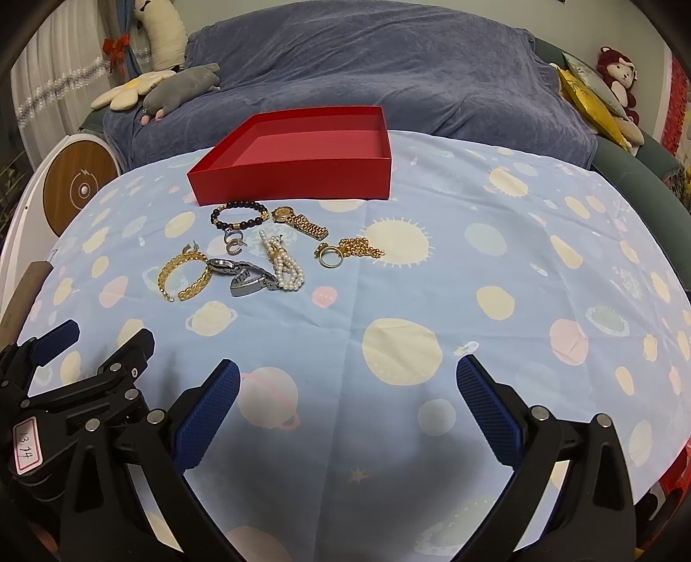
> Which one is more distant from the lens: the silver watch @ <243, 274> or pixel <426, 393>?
The farther one is the silver watch @ <243, 274>.
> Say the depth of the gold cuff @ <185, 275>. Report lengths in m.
It's roughly 0.223 meters from the lens.
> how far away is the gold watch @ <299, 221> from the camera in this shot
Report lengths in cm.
Maybe 25.3 centimeters.
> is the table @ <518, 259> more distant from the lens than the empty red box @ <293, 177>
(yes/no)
No
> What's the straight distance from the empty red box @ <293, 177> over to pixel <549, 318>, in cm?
Close to 28.6 centimeters.
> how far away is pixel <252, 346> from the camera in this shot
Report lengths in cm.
Somewhere near 17.6 centimeters.
